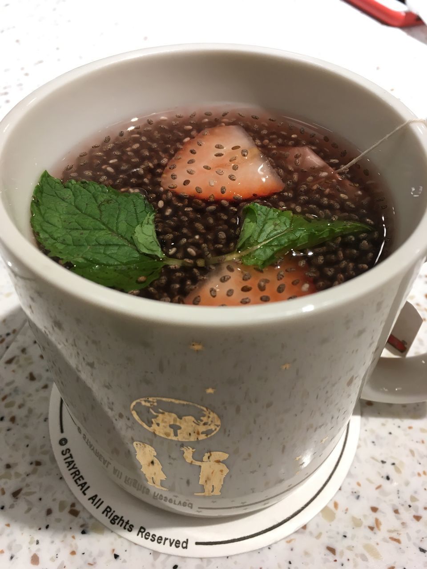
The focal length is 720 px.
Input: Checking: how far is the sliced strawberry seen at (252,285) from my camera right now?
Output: ~0.146m.
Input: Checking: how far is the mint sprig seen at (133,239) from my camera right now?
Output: ~0.152m.
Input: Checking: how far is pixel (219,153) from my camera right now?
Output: ~0.188m.
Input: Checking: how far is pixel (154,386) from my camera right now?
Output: ~0.122m.
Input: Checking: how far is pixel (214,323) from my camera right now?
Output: ~0.111m.
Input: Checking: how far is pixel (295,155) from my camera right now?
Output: ~0.190m.
